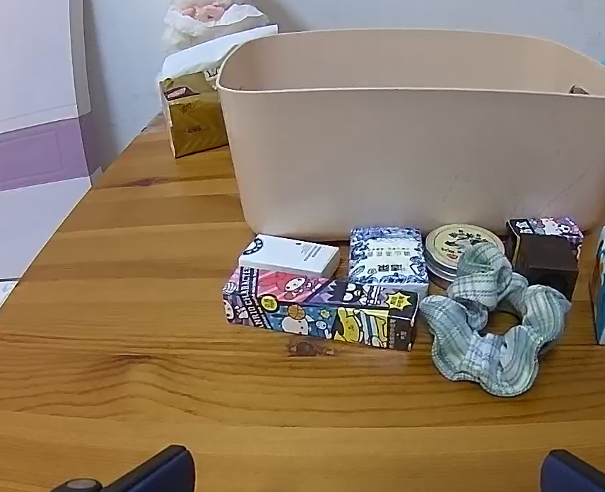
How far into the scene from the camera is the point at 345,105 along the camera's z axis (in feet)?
0.985

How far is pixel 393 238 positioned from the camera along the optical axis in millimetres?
336

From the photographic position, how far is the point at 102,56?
75.3 centimetres

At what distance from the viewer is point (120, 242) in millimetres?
409

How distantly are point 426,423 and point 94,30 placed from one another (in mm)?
757

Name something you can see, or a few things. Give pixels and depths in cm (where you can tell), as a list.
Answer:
- green checked scrunchie [492,325]
- long cartoon box [319,309]: 28.8 cm
- beige plastic bin [426,147]: 31.4 cm
- tissue box [189,109]: 51.5 cm
- round tin [456,247]
- dark brown box [543,260]: 29.1 cm

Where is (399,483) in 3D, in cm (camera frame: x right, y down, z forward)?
(4.2, 10.5, 21.5)

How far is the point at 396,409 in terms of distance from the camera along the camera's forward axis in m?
0.250

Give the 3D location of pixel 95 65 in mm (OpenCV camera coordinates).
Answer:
(-330, -292, 761)

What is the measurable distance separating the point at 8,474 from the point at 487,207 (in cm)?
33.6

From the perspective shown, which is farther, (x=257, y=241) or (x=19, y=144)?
(x=19, y=144)

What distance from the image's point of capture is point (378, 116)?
0.303 meters

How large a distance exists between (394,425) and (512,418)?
0.061 meters

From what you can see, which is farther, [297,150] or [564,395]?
[297,150]

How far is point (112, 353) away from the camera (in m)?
0.303

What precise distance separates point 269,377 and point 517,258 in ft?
0.547

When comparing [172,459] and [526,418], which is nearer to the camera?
[172,459]

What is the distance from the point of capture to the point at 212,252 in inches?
15.10
